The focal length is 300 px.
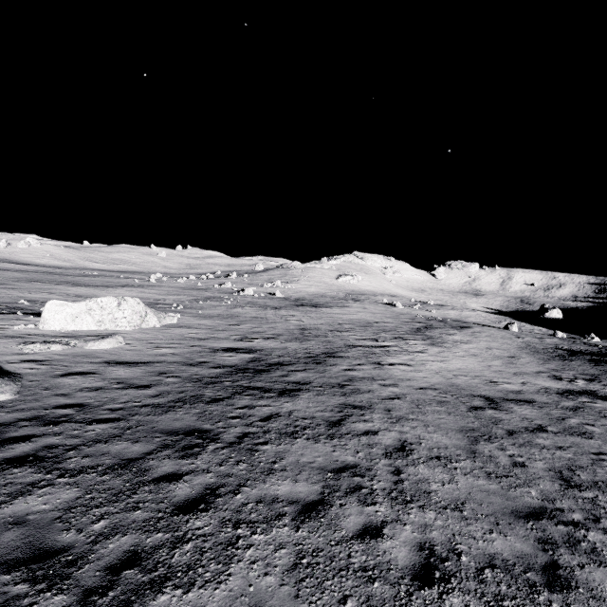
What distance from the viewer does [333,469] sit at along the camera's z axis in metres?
7.32

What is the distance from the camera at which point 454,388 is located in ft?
50.3

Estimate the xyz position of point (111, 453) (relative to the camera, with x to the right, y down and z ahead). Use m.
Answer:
(-4.42, 3.46, 6.98)

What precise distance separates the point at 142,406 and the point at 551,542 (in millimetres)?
10626

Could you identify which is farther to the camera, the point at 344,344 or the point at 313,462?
the point at 344,344

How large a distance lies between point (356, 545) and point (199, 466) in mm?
3695

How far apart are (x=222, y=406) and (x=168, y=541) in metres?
5.45

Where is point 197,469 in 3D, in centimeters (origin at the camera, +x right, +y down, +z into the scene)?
(-234, 369, 672)

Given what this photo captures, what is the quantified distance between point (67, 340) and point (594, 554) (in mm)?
20453

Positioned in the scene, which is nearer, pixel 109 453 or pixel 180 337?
pixel 109 453

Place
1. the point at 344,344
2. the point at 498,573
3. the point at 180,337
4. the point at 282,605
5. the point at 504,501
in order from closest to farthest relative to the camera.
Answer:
the point at 282,605, the point at 498,573, the point at 504,501, the point at 180,337, the point at 344,344

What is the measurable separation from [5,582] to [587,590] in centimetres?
844

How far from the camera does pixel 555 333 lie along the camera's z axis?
4206 cm

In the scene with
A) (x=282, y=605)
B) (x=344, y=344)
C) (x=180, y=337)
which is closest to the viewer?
(x=282, y=605)

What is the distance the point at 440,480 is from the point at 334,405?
4610 millimetres

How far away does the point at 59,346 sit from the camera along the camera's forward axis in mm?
14633

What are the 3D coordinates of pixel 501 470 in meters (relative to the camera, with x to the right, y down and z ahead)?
(5.32, 4.50, 8.16)

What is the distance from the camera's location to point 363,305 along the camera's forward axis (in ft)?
188

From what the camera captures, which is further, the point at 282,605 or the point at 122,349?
the point at 122,349

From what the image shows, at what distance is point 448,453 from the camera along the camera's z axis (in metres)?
8.76

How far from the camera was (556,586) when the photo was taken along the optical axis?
15.7 feet

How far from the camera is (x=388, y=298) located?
3041 inches

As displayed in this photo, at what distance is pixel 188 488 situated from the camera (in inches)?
239
